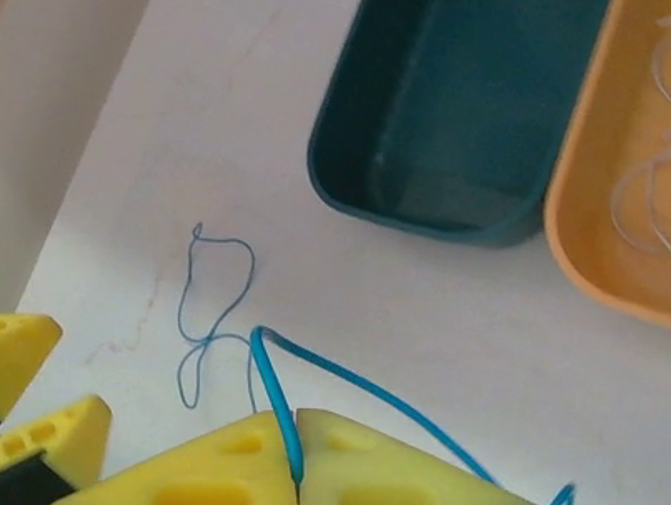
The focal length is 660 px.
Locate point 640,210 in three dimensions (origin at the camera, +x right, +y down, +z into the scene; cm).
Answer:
(16.8, -2.4, 37.3)

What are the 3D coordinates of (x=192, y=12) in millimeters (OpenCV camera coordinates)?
(-148, -248, 652)

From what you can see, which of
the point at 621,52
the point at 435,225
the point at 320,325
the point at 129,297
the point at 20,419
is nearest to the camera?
the point at 621,52

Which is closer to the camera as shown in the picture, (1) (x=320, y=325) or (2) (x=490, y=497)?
(2) (x=490, y=497)

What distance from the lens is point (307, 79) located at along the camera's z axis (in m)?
0.542

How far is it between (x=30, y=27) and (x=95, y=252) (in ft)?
0.866

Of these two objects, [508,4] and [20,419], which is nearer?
[508,4]

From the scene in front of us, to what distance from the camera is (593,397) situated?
1.209 feet

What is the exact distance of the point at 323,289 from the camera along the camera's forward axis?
0.481 m

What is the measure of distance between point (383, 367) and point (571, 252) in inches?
6.04

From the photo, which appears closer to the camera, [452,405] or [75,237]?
[452,405]

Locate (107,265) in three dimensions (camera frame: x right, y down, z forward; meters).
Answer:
(-0.222, 0.013, 0.623)

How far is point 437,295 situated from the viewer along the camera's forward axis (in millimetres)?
432

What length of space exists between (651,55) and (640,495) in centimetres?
24.1

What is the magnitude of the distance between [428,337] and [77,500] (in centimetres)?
37.2

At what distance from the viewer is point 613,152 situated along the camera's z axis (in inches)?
14.79

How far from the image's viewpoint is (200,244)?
0.562m

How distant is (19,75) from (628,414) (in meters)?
0.654

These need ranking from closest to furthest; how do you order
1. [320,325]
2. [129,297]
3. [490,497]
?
[490,497]
[320,325]
[129,297]

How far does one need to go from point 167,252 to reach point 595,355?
36.5cm

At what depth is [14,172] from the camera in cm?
70.6

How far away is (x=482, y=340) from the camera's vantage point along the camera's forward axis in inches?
16.11

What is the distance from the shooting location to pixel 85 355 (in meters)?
0.606
